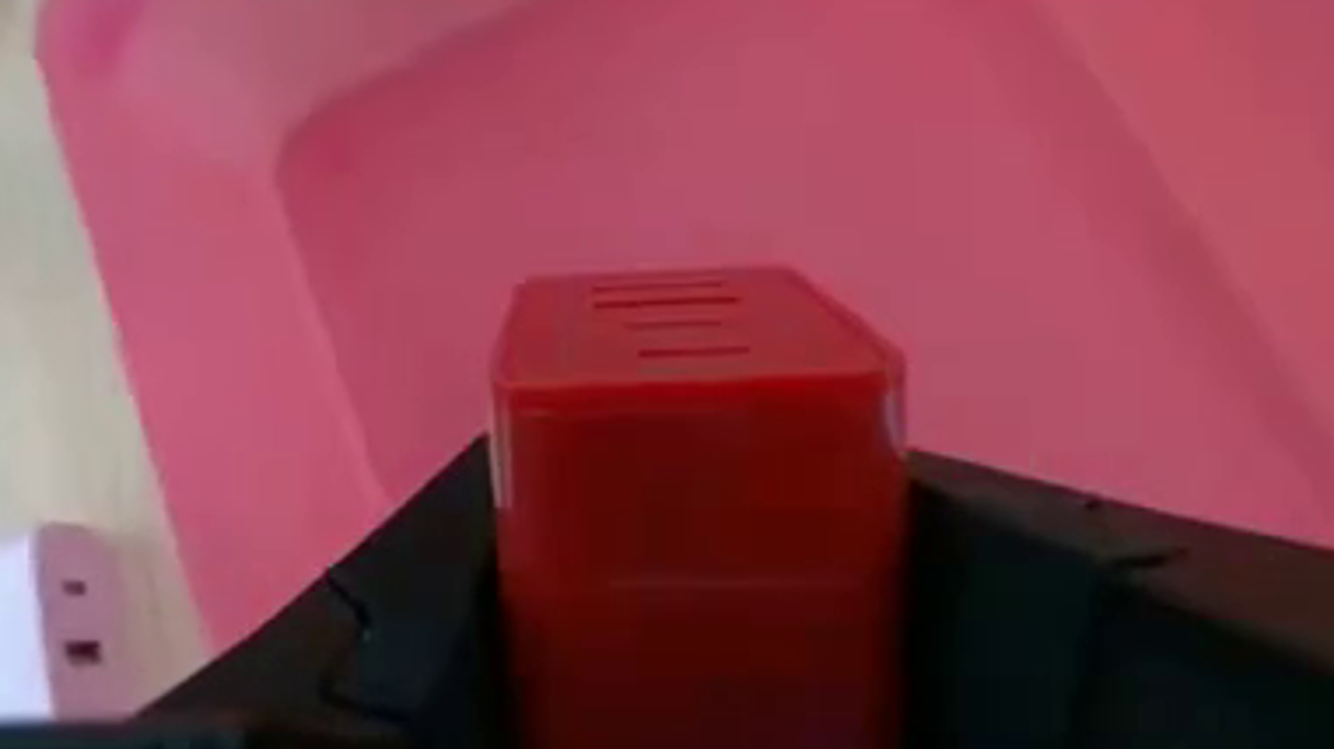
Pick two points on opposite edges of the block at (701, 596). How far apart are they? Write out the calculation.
Real size ≈ 2.7 cm
Endpoints: (502, 596), (901, 596)
Apparent size = 901 − 502 = 399 px
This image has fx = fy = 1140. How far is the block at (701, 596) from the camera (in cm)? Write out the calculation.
Depth = focal length × real size ÷ apparent size = 1140 × 2.7 ÷ 399 = 7.7 cm
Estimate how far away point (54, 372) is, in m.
0.26
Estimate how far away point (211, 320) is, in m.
0.22
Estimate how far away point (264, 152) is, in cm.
26.0
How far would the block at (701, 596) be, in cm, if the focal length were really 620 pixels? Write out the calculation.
Depth = focal length × real size ÷ apparent size = 620 × 2.7 ÷ 399 = 4.2 cm
